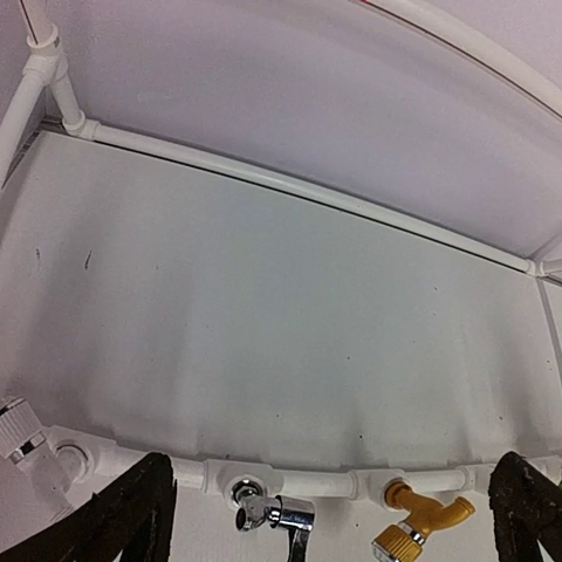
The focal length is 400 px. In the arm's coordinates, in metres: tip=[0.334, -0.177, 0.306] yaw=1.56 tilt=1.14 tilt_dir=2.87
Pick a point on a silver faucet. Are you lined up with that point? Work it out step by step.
Silver faucet: at (288, 514)
Going straight down, the gripper lands at: (181, 499)
Offset right in the image ~ 0.072 m
Offset up in the image ~ -0.006 m
Image right, in the arm's axes = (cos(yaw), sin(yaw)) = (cos(1.56), sin(1.56)) = (0.011, 1.000)
Image up, in the arm's axes = (-sin(yaw), cos(yaw)) = (-1.000, 0.011)
Move = offset right * image right + offset up * image up = 0.072 * (0.011, 1.000) + (-0.006) * (-1.000, 0.011) = (0.007, 0.072) m
Goal = tip + move = (0.334, -0.177) + (0.007, 0.072) = (0.341, -0.105) m
Distance to move = sqrt(0.007**2 + 0.072**2) = 0.072 m
Lined up (within 0.02 m)? 0.072 >= 0.02, so no
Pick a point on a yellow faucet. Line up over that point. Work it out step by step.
Yellow faucet: at (399, 543)
Going straight down, the gripper lands at: (181, 499)
Offset right in the image ~ 0.158 m
Offset up in the image ~ -0.032 m
Image right, in the arm's axes = (cos(yaw), sin(yaw)) = (cos(1.56), sin(1.56)) = (0.011, 1.000)
Image up, in the arm's axes = (-sin(yaw), cos(yaw)) = (-1.000, 0.011)
Move = offset right * image right + offset up * image up = 0.158 * (0.011, 1.000) + (-0.032) * (-1.000, 0.011) = (0.034, 0.158) m
Goal = tip + move = (0.334, -0.177) + (0.034, 0.158) = (0.368, -0.019) m
Distance to move = sqrt(0.034**2 + 0.158**2) = 0.162 m
Lined up before the move (within 0.02 m)? 0.162 >= 0.02, so no
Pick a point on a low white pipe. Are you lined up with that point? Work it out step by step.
Low white pipe: at (420, 16)
Going straight down, the gripper lands at: (181, 499)
Offset right in the image ~ 0.040 m
Offset up in the image ~ 0.265 m
Image right, in the arm's axes = (cos(yaw), sin(yaw)) = (cos(1.56), sin(1.56)) = (0.011, 1.000)
Image up, in the arm's axes = (-sin(yaw), cos(yaw)) = (-1.000, 0.011)
Move = offset right * image right + offset up * image up = 0.040 * (0.011, 1.000) + 0.265 * (-1.000, 0.011) = (-0.265, 0.043) m
Goal = tip + move = (0.334, -0.177) + (-0.265, 0.043) = (0.069, -0.134) m
Distance to move = sqrt((-0.265)**2 + 0.043**2) = 0.268 m
Lined up (within 0.02 m)? 0.268 >= 0.02, so no
